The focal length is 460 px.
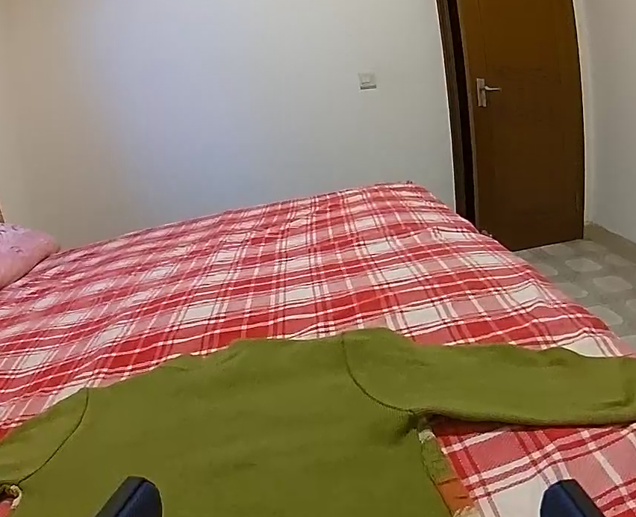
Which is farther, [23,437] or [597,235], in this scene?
[597,235]

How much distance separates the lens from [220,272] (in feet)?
3.081

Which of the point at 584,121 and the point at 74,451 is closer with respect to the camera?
the point at 74,451

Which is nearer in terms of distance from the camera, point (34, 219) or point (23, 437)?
point (23, 437)

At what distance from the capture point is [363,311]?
0.643 metres

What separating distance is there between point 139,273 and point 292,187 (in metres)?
1.518

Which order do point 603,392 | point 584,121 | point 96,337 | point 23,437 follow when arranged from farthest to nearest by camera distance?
1. point 584,121
2. point 96,337
3. point 23,437
4. point 603,392

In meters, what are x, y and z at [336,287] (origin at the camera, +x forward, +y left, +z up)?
(0.752, -0.030, -0.047)

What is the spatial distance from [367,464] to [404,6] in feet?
8.333

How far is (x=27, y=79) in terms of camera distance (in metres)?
2.072

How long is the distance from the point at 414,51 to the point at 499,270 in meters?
2.034

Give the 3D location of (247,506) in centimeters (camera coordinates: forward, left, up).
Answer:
(32.3, 5.9, -19.4)

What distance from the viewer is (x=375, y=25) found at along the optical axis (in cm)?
229.7

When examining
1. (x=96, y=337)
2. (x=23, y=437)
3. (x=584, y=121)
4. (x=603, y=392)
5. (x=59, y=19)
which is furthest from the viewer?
(x=584, y=121)

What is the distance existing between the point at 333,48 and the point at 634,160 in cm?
177.2

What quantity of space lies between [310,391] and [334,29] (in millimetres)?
2295

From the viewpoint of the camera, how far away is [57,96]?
2.143m

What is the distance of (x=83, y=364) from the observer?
64.1 centimetres

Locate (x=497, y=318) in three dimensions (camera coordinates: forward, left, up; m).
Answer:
(0.562, -0.233, -0.073)

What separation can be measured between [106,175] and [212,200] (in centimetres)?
62.1

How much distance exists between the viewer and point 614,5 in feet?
6.333

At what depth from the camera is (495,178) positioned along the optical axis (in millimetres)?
2458

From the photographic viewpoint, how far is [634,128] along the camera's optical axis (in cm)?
206.6
